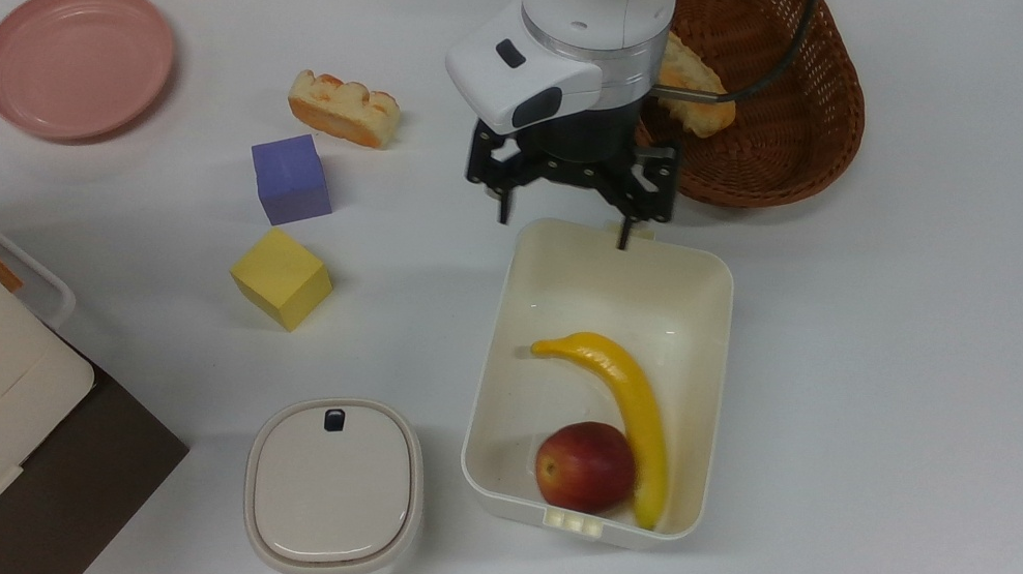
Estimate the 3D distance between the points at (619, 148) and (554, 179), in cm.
7.1
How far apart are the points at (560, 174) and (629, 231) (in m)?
0.07
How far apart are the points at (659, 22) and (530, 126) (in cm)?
11.9
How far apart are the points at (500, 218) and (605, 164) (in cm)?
11.0
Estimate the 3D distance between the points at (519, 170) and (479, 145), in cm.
3.3
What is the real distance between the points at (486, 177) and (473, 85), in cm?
15.7
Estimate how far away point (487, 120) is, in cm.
52.2
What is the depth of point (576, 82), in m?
0.52
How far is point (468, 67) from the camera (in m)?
0.53
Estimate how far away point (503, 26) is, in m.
0.53
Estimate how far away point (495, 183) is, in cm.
66.9
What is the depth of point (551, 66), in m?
0.51
